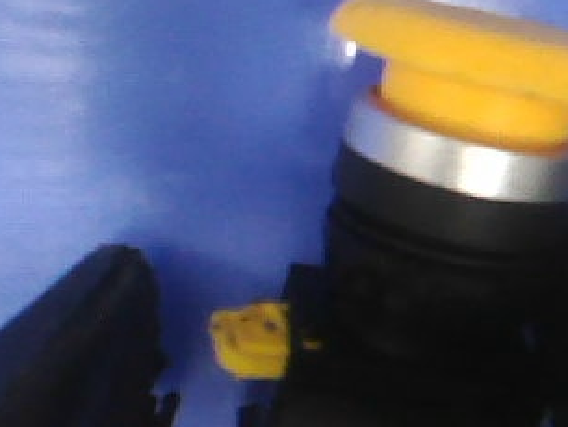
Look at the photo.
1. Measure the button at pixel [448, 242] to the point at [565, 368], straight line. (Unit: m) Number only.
0.023
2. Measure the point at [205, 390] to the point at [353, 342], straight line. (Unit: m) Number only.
0.035
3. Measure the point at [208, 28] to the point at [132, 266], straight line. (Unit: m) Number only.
0.034
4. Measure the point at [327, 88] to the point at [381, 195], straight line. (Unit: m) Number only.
0.026
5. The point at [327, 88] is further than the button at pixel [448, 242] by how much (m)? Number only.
0.023
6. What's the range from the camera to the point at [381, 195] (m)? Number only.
0.105
